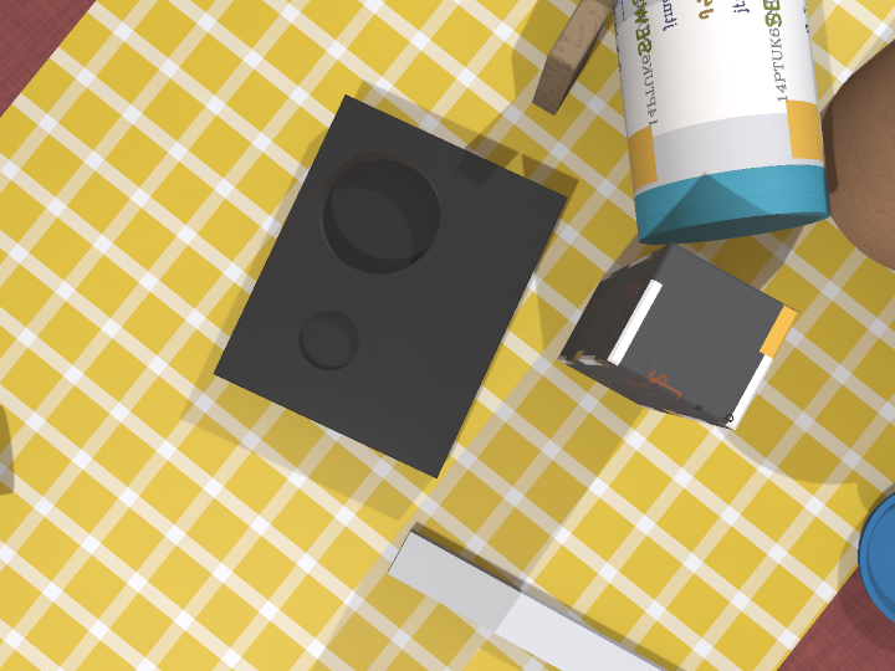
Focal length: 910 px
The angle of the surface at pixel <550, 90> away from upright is 0°.
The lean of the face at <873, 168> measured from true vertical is 2°.
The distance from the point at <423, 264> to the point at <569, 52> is 8.8 cm.
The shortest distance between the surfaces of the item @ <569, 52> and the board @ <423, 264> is 3.0 cm.
